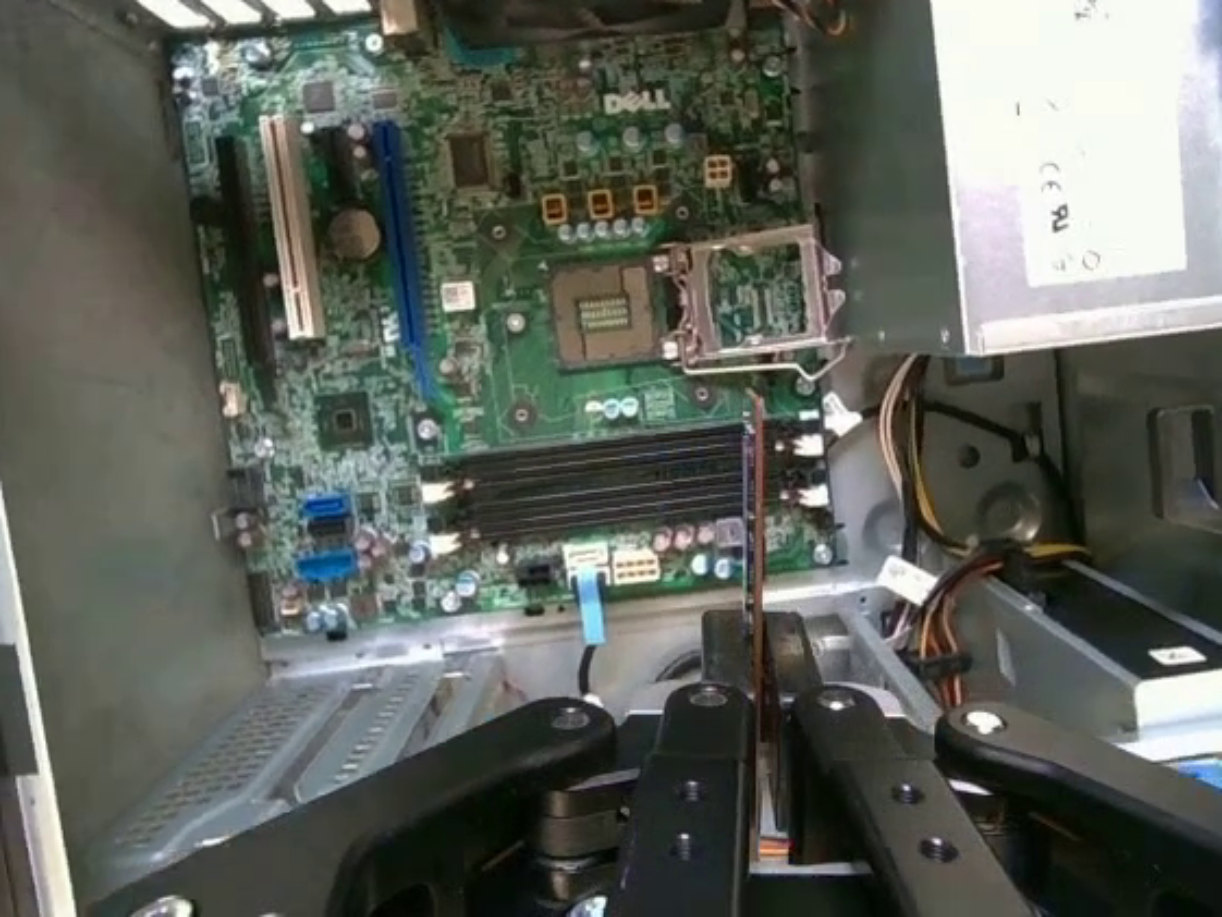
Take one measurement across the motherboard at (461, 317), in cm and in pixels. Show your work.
True span ≈ 24.7 cm
Edges: (213, 342), (829, 282)
Span in pixels = √((829 − 213)² + (342 − 282)²) = 619 px
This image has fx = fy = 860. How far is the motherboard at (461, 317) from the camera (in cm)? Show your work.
Depth = focal length × true span / span in pixels = 860 × 24.7 / 619 = 34.3 cm
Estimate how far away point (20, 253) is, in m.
0.248
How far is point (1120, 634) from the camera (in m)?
0.261
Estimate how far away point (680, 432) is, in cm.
35.3
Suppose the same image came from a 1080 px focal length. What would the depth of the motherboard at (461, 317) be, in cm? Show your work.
Depth = focal length × true span / span in pixels = 1080 × 24.7 / 619 = 43.1 cm
